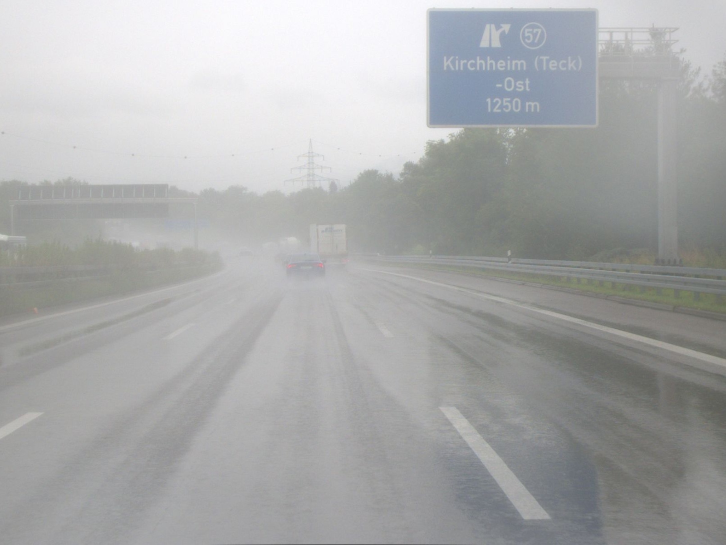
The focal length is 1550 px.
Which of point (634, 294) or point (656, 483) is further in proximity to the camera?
point (656, 483)

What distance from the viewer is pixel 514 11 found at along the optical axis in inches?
1954

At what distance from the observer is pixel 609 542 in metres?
49.9

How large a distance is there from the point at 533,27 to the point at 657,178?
6.19 metres

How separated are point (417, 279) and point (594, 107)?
310 inches

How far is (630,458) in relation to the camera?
1965 inches

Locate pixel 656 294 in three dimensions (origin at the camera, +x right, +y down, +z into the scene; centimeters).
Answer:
(752, 57, 4002)

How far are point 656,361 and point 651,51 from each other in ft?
32.1

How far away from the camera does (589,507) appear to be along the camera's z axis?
1969 inches

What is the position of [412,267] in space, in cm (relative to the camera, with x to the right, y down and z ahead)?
(159, -15, 5015)

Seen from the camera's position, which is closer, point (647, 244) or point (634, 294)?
point (634, 294)

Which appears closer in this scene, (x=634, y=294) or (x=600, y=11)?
(x=634, y=294)

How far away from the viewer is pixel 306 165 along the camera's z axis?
164 feet

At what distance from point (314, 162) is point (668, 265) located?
11.7 meters

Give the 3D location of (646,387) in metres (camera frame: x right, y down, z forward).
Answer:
(9.00, 3.60, 49.45)

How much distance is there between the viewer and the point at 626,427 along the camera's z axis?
1973 inches

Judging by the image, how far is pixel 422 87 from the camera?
1960 inches

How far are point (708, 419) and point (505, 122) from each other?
11.3m

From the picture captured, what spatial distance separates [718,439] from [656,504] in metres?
2.89

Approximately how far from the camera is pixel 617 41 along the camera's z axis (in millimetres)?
49632

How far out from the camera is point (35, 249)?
43.6 metres
